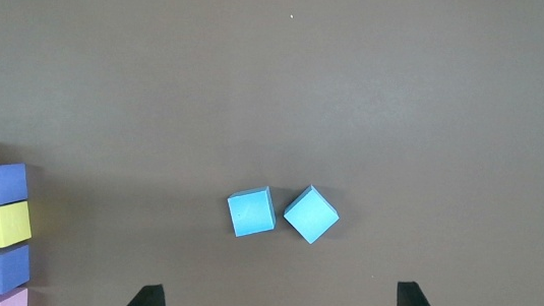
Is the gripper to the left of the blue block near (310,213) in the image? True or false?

True.

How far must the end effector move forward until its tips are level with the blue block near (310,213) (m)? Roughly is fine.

About 0.43 meters.

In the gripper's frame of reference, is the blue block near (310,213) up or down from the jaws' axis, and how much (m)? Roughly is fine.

0.09 meters down.

